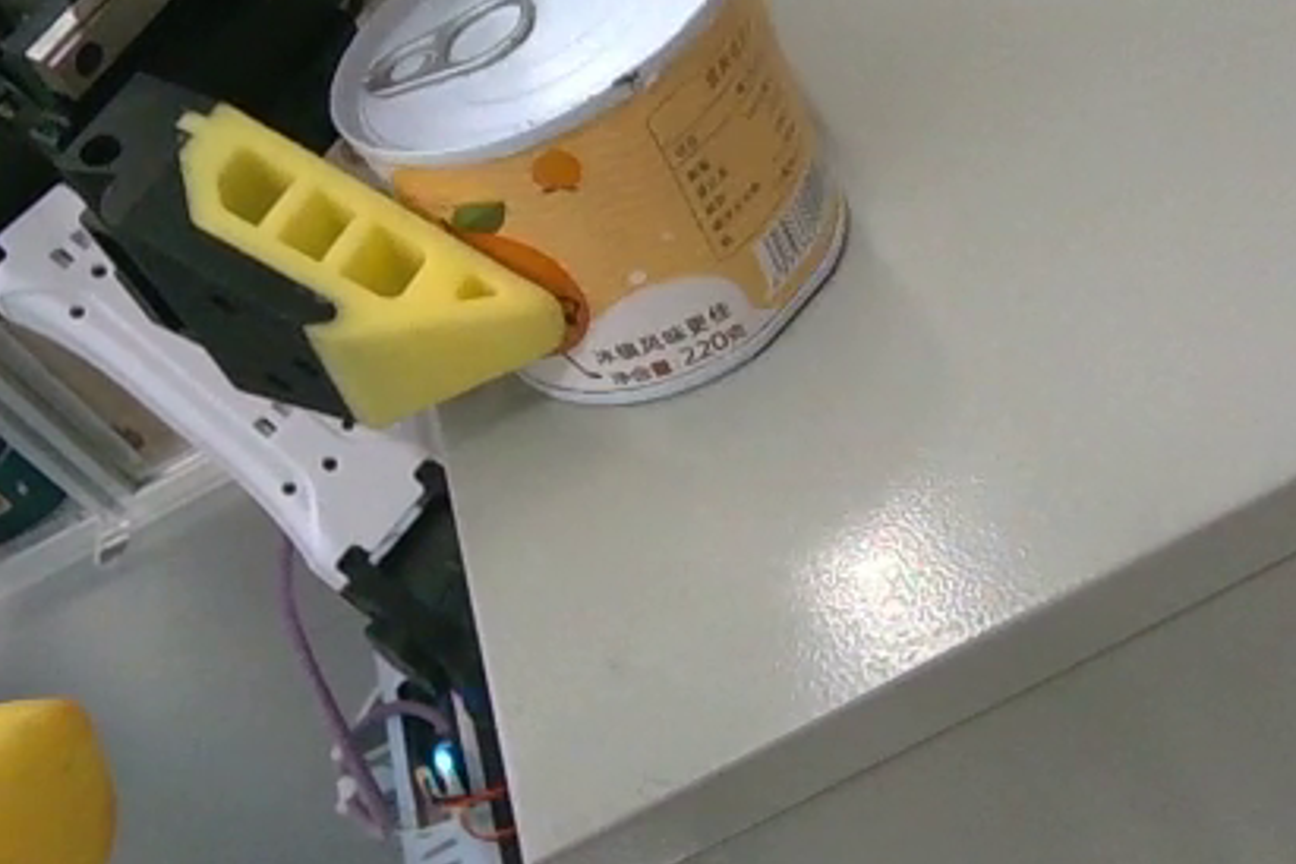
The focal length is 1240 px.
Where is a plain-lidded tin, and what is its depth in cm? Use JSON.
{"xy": [575, 93], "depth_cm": 18.4}
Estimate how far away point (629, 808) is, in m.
0.171
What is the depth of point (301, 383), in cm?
21.0
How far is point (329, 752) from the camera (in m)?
0.633
